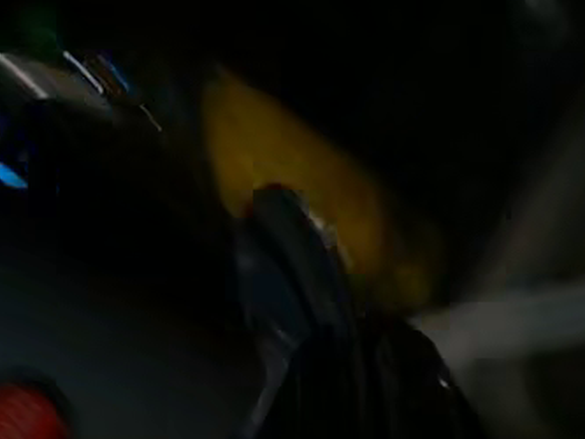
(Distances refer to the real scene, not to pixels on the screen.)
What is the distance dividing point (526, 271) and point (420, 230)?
6.6cm

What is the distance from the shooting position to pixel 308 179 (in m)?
0.398

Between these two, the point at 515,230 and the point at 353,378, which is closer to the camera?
the point at 353,378

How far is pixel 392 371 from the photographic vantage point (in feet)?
0.295

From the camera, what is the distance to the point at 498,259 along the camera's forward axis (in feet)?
1.281

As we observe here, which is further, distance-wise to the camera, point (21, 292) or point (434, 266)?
point (434, 266)

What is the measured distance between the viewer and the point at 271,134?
0.393 m

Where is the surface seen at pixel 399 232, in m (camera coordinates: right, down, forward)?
(0.062, 0.008, 0.413)

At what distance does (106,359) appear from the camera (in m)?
0.314

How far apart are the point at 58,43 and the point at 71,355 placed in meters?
0.157

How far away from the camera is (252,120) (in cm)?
38.9

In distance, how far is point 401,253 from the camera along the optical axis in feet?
1.348

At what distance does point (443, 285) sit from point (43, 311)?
0.220 m

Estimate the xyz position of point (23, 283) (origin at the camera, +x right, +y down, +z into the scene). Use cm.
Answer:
(-11.7, 2.8, 30.6)

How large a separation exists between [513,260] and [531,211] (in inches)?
1.21

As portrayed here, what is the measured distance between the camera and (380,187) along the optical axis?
417 mm

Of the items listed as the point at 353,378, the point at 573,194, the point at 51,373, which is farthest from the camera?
the point at 573,194

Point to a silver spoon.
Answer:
[278,285]
